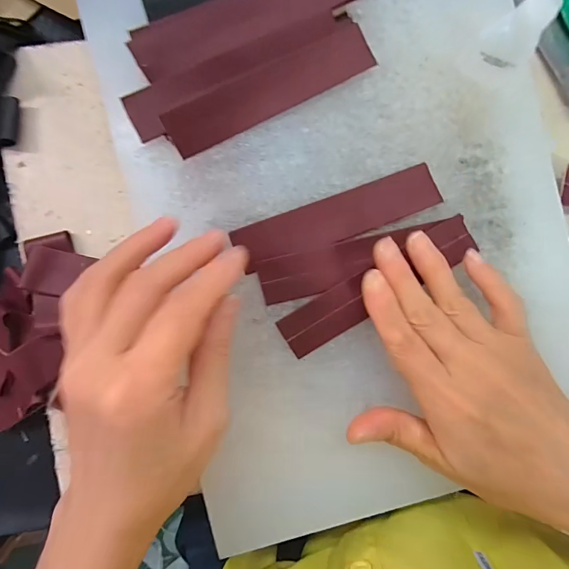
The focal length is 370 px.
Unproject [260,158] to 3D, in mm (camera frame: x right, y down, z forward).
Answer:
(-14, -75, 219)

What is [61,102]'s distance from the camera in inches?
9.28

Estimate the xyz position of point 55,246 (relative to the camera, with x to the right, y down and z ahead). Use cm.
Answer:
(-13.9, -2.3, 22.3)

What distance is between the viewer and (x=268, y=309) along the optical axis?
0.714 feet

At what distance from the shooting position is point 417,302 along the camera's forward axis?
0.643 feet

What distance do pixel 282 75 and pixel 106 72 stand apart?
0.336ft

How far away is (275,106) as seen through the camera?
0.221 m

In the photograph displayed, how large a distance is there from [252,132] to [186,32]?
65mm

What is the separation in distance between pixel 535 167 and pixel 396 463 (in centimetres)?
20.2

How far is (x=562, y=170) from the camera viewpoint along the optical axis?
0.239m

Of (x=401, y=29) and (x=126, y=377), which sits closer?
(x=126, y=377)

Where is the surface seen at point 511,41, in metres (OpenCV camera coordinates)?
(0.118, -0.126, 0.191)

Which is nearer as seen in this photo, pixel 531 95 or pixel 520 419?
pixel 520 419

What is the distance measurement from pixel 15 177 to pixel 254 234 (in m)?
0.159

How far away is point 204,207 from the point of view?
0.718 feet

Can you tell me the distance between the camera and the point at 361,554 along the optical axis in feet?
0.741

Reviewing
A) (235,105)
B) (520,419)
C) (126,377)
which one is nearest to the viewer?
(126,377)

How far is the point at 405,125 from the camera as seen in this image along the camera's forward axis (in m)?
0.224

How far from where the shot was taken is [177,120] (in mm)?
207

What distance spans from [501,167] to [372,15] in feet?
0.397

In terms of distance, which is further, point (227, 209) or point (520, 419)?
point (227, 209)

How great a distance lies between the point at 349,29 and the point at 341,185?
9.0 centimetres

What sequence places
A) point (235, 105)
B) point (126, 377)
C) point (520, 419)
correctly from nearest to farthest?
1. point (126, 377)
2. point (520, 419)
3. point (235, 105)
